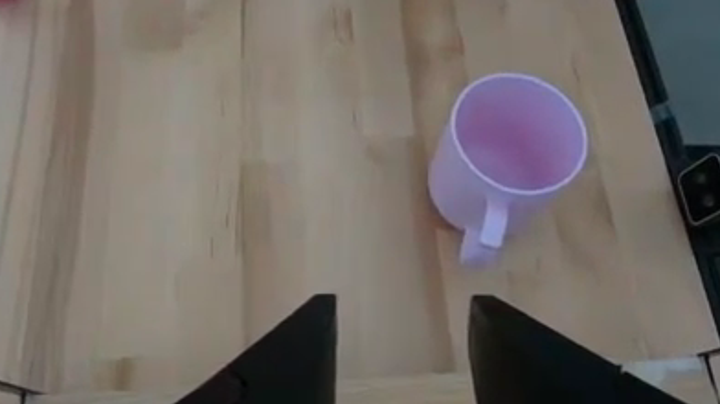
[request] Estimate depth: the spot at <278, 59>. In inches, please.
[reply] 19.1
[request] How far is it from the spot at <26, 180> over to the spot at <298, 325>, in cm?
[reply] 40.1
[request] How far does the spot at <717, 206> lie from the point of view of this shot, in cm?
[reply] 42.2
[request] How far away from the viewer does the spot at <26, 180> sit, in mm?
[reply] 419
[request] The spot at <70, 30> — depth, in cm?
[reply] 47.7
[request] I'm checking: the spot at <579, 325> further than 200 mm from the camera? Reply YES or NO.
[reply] YES
